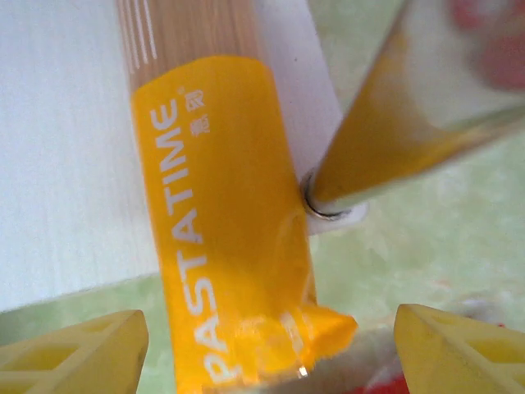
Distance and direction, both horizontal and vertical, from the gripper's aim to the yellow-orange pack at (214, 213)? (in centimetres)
left: 2.4, up: 0.7
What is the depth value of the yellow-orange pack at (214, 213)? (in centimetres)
13.9
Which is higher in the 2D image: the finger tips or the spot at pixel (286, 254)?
the spot at pixel (286, 254)
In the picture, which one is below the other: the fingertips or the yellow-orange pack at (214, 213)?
the fingertips
